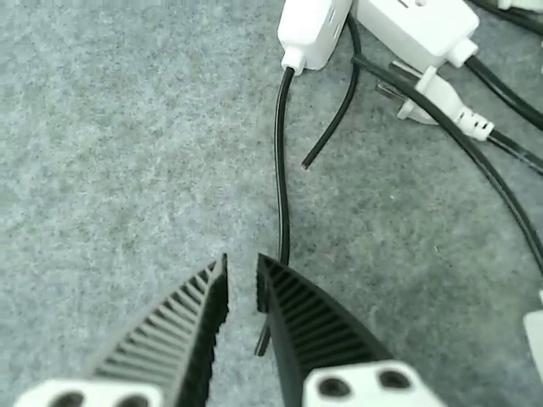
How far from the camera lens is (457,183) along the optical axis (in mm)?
159

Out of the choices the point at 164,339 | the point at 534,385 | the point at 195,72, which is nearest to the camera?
the point at 164,339

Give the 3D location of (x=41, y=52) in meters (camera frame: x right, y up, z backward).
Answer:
(-0.113, 0.074, -0.198)

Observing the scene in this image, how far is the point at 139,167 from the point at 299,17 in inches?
3.73

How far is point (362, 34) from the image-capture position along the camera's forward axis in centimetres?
17.9

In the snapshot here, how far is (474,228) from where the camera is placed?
0.507 ft

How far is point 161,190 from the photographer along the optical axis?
173 mm

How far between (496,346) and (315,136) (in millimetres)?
107

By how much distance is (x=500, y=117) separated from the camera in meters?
0.163

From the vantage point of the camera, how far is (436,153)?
16.3 cm

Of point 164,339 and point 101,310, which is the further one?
point 101,310

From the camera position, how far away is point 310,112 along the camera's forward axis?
173 mm

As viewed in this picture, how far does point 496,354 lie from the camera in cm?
14.4

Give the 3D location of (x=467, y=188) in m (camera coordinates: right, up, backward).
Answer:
(0.083, 0.004, -0.158)

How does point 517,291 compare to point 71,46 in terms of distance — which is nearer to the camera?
point 517,291

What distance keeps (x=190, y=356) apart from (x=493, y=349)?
0.120 meters

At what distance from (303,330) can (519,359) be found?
103mm

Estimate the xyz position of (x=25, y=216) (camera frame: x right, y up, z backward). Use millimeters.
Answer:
(-110, -8, -179)

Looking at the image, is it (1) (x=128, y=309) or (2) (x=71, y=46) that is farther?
(2) (x=71, y=46)

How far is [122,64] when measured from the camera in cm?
19.1

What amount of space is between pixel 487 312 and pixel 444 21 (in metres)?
0.115

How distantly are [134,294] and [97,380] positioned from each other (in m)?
0.089

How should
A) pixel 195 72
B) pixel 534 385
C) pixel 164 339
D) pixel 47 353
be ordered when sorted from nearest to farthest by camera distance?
pixel 164 339
pixel 534 385
pixel 47 353
pixel 195 72
